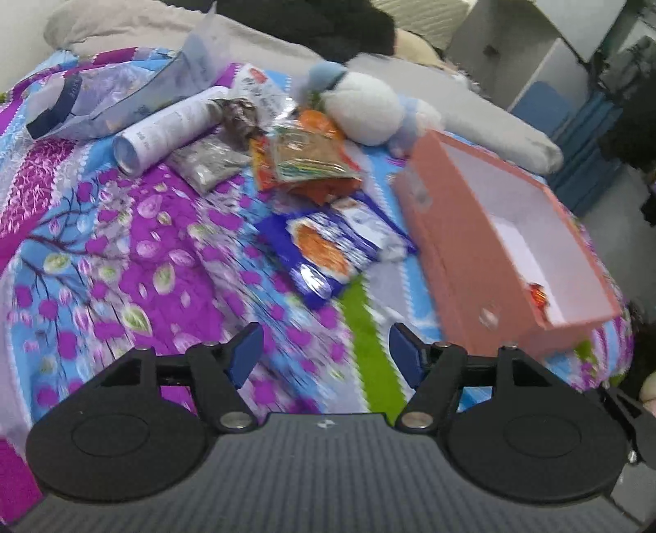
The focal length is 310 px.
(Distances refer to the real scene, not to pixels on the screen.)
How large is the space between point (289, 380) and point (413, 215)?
28.2 centimetres

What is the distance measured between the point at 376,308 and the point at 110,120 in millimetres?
392

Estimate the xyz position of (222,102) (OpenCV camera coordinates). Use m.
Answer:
(-0.144, -0.213, 0.366)

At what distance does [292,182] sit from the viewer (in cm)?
33.9

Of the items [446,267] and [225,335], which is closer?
[225,335]

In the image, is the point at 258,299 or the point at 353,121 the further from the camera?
the point at 353,121

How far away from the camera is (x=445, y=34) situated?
1568 millimetres

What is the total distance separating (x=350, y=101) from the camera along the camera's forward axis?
0.446 m

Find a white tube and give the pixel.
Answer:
[164, 131]

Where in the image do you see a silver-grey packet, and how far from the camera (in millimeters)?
(209, 164), 334 millimeters

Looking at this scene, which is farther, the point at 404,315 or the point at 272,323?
the point at 404,315

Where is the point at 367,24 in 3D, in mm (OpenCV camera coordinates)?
(120, -694, 713)

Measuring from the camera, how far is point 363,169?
1.539 feet

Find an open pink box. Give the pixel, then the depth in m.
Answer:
[451, 246], 0.339 m

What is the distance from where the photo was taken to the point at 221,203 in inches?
13.08

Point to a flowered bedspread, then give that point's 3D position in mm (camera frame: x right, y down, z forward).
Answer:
(123, 254), at (-188, -3, 238)

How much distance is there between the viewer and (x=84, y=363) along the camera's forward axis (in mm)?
172

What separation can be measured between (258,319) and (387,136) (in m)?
0.394

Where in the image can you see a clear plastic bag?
(103, 99)

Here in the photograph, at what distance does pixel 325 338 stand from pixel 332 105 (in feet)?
1.224

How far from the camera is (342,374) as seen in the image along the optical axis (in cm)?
25.3

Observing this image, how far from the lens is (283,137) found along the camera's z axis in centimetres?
39.7
